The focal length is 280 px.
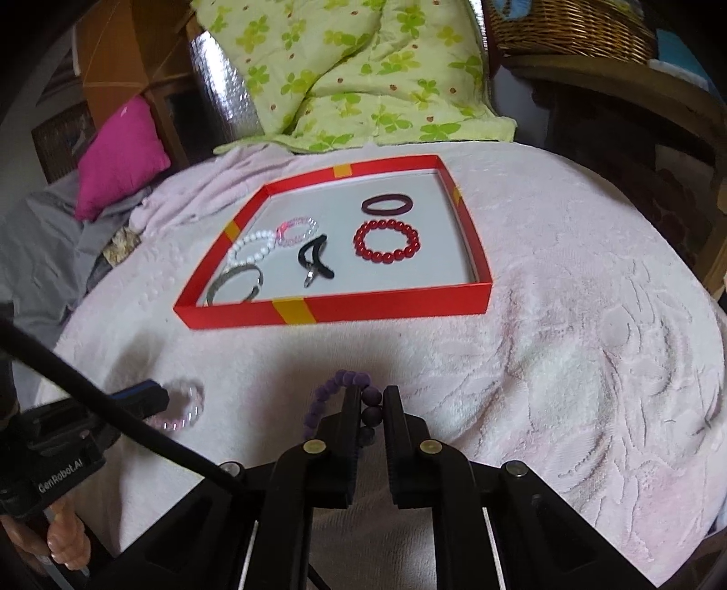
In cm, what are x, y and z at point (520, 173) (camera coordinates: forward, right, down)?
(34.8, 24.1, -23.2)

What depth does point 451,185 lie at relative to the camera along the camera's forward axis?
278 mm

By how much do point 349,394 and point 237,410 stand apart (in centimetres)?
10.5

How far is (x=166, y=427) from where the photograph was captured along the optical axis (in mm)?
169

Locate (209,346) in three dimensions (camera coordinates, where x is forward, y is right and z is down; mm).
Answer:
(217, -140, 23)

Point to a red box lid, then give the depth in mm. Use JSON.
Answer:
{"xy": [386, 305], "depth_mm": 186}

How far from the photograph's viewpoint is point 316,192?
1.194 ft

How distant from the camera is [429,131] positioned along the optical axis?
0.511 m

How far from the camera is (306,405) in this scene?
0.166m

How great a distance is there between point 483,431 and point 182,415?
213mm

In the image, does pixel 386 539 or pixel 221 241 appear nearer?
pixel 386 539

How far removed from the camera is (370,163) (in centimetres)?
35.0

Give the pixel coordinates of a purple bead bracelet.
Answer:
[327,395]

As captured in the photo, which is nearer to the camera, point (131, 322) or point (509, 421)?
point (509, 421)

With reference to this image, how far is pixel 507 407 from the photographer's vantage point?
139 millimetres

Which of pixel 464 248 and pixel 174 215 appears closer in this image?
pixel 464 248

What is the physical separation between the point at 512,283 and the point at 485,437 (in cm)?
13.3

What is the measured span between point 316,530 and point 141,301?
1.226 feet

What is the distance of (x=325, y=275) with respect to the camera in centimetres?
23.4
